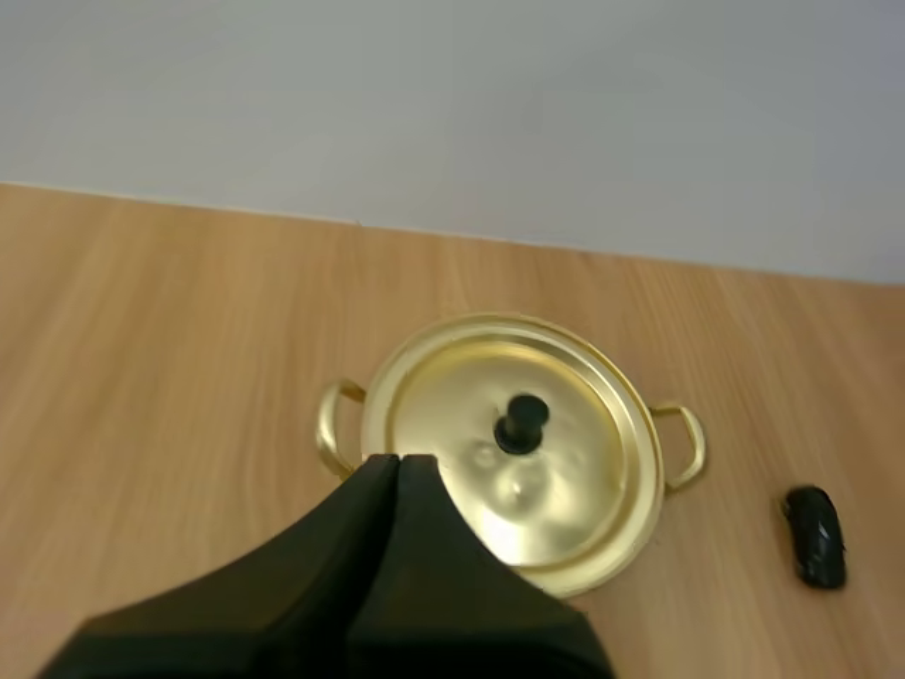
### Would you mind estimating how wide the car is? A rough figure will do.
Something like 33 mm.

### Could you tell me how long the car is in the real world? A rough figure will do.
I'd guess 66 mm.

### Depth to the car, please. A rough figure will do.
I'd say 361 mm.

